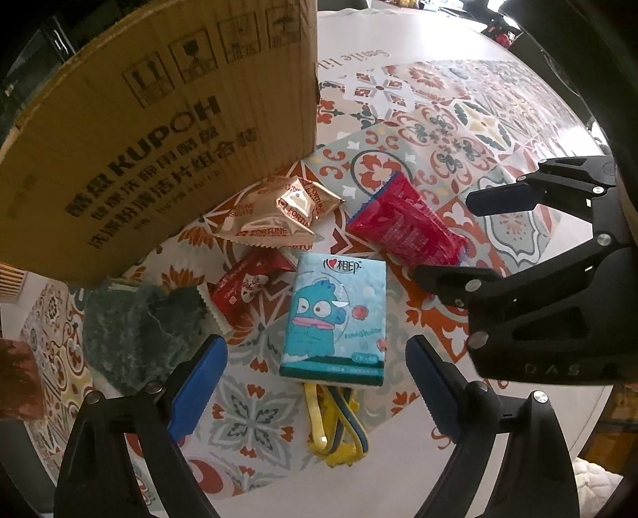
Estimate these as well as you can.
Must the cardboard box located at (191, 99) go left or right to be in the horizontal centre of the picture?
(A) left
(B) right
B

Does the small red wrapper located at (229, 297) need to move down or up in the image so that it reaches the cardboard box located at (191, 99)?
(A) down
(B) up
B

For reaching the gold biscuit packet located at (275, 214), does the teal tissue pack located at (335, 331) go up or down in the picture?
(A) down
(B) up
B

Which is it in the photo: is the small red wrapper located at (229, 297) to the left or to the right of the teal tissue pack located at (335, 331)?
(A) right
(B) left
B

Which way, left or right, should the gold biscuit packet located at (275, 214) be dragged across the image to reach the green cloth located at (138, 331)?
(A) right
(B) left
B

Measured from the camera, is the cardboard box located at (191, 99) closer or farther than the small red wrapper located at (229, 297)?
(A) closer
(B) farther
A

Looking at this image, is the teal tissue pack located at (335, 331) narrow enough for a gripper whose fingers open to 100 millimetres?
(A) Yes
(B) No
A

